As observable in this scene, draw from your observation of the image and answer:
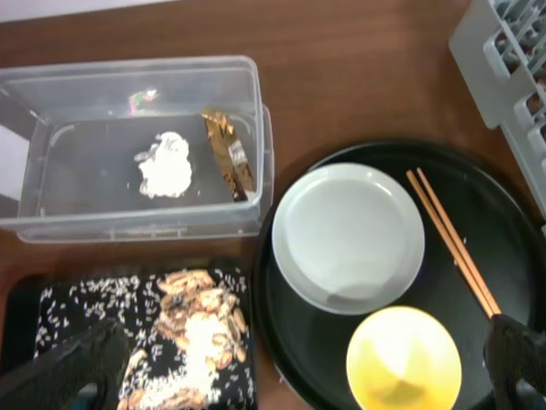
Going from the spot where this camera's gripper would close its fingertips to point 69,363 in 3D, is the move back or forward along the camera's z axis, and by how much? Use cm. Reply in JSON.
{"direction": "back", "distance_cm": 1.7}

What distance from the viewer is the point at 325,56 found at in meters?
0.554

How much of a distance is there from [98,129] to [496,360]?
0.557 metres

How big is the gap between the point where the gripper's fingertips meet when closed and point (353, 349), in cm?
31.9

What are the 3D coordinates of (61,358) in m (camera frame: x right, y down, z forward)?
(-0.041, 0.030, 0.076)

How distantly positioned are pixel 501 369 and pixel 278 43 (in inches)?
22.14

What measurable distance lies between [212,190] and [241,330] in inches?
7.10

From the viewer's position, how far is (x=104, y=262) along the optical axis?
480mm

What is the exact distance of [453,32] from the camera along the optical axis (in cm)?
54.7

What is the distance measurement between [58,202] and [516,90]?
1.972 feet

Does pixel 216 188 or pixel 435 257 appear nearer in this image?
pixel 435 257

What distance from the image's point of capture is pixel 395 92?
1.729ft

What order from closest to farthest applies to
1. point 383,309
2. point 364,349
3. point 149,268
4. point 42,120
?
1. point 364,349
2. point 383,309
3. point 149,268
4. point 42,120

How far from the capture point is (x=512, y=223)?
44.9 centimetres

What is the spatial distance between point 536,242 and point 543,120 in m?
0.150

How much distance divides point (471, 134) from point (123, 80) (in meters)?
0.467

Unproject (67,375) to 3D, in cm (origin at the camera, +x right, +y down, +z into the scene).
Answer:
(-4.1, 3.4, 7.7)

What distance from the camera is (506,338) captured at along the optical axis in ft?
0.266

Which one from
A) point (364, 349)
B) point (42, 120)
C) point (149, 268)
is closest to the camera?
point (364, 349)

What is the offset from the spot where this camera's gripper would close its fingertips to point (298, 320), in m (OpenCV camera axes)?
(0.023, 0.103, 0.343)

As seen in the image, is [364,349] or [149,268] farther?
[149,268]

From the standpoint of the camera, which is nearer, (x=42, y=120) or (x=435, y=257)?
(x=435, y=257)

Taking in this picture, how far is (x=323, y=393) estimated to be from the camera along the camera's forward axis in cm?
41.1

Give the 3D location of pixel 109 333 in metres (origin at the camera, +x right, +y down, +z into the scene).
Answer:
(-0.039, 0.031, 0.092)

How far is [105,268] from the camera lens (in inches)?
18.77

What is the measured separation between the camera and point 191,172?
48.9 centimetres

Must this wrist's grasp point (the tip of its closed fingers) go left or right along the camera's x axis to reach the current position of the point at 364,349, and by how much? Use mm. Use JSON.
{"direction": "right", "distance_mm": 92}
